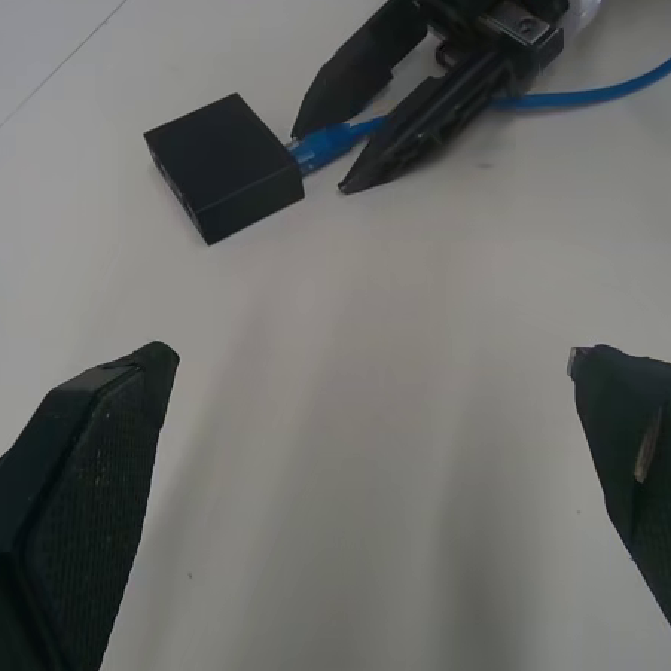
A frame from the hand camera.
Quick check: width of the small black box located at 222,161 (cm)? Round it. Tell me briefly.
About 4 cm, judging by the image.

